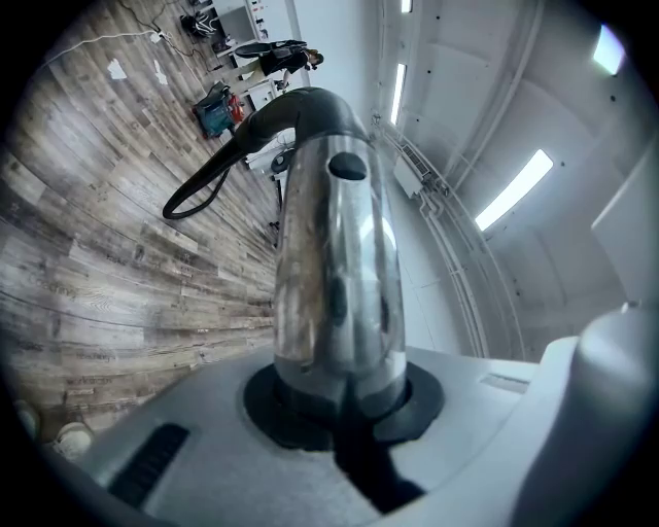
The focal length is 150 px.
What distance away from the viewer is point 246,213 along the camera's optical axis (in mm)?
1806

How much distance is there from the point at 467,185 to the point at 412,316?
2.603 m

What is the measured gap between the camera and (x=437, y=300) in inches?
99.62

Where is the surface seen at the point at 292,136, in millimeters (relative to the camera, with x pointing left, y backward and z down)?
(647, -1935, -1880)

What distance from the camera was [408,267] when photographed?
9.141ft

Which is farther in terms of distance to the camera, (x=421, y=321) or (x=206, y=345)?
(x=421, y=321)

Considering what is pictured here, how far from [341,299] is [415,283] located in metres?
3.014

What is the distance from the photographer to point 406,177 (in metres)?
2.955

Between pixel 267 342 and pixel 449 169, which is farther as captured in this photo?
pixel 449 169

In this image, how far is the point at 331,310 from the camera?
6.2 cm

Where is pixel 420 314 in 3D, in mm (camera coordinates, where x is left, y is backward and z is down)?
(-1493, -2479, 946)

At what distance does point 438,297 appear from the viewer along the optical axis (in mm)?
2539

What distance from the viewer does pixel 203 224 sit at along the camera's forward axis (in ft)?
3.282

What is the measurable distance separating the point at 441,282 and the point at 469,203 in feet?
5.304

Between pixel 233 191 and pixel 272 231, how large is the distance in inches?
44.62

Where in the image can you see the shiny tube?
(335, 269)

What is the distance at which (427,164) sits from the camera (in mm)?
2416

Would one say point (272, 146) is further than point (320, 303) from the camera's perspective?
Yes
